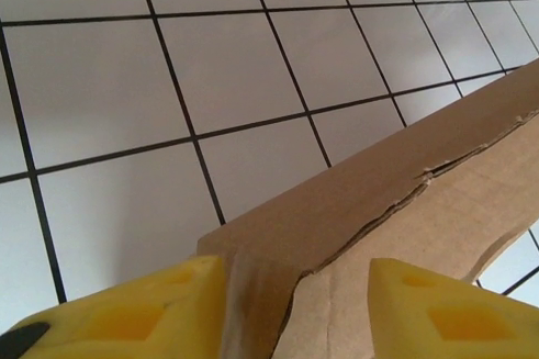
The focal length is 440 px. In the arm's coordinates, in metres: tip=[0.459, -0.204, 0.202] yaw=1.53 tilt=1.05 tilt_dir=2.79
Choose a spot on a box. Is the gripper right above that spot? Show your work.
Box: pixel (469, 183)
Spot straight below the gripper: (296, 278)
Offset right in the picture: about 0.077 m
Offset up in the picture: about 0.040 m
Picture right, in the arm's axes = (cos(yaw), sin(yaw)) = (cos(1.53), sin(1.53)) = (0.041, 0.999)
Picture up, in the arm's axes = (-sin(yaw), cos(yaw)) = (-0.999, 0.041)
Move = offset right * picture right + offset up * picture up = 0.077 * (0.041, 0.999) + 0.040 * (-0.999, 0.041) = (-0.037, 0.079) m
Goal = tip + move = (0.459, -0.204) + (-0.037, 0.079) = (0.422, -0.125) m
Distance to move = sqrt((-0.037)^2 + 0.079^2) = 0.087 m
Lined up (within 0.02 m)? 0.087 >= 0.02, so no
